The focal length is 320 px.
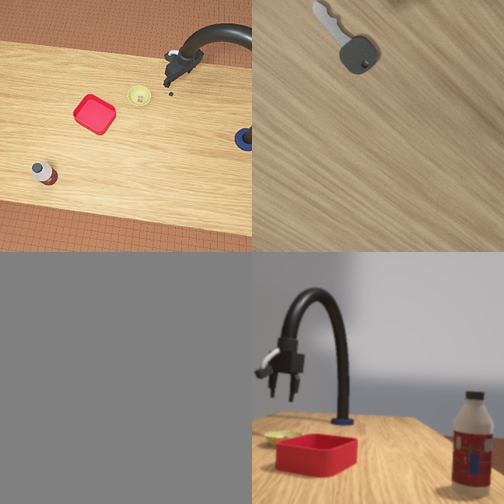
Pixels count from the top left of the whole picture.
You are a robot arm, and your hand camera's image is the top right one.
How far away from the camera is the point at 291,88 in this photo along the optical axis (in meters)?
0.18

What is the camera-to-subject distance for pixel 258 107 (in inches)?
7.42

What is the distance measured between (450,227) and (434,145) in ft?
0.24

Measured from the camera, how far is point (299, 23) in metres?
0.17

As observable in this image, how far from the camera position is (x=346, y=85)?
0.598 feet

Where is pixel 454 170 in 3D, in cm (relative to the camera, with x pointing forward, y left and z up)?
(21.1, -5.0, -2.9)

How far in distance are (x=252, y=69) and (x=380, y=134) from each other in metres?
0.08

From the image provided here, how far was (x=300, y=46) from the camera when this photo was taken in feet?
0.56

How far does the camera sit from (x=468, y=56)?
0.17 metres

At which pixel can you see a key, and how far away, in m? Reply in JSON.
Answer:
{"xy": [350, 45], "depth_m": 0.167}

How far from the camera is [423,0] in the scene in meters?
0.16

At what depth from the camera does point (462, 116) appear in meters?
0.19

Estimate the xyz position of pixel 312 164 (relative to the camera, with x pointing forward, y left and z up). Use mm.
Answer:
(208, 42, -25)
